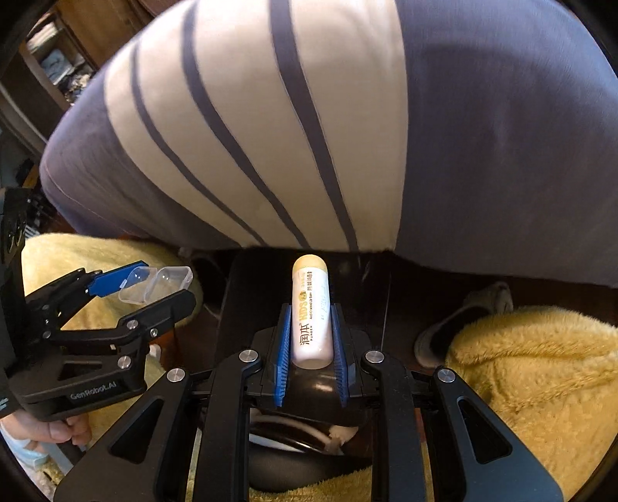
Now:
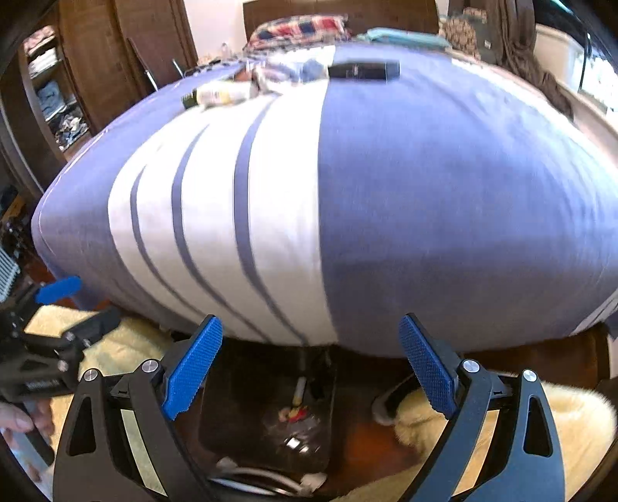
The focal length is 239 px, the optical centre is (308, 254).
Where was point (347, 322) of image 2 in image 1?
[429, 180]
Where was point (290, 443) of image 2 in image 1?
[322, 384]
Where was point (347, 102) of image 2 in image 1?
out of view
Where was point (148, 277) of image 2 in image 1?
[146, 150]
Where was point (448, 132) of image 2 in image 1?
out of view
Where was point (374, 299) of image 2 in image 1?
[481, 118]
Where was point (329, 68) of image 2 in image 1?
out of view
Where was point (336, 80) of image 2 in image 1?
out of view
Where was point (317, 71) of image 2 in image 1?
out of view
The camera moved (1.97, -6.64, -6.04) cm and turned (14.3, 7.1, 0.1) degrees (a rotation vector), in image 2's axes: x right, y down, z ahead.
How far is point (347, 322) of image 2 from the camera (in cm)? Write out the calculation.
Same point in image 1: (429, 180)
Lens distortion: too large to triangulate
Depth ≈ 18.9 cm
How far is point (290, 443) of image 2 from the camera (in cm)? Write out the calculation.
Same point in image 1: (322, 384)
Lens distortion: too large to triangulate
Depth ≈ 39.3 cm
